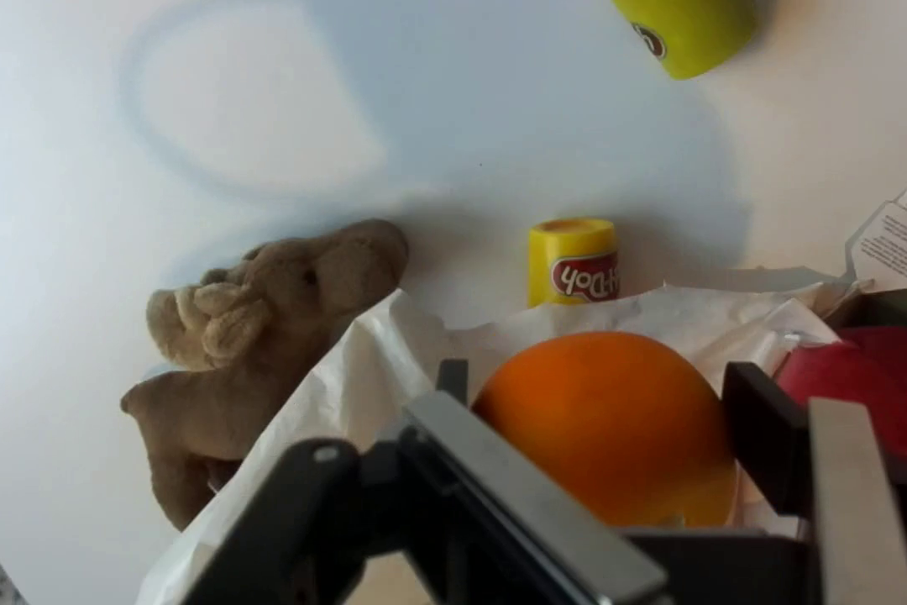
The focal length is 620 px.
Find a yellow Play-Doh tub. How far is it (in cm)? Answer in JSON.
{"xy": [574, 262], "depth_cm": 25.9}
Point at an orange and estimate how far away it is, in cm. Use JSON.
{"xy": [608, 420], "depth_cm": 13.6}
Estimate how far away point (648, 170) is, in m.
0.277
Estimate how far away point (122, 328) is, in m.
0.338
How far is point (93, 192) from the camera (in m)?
0.304
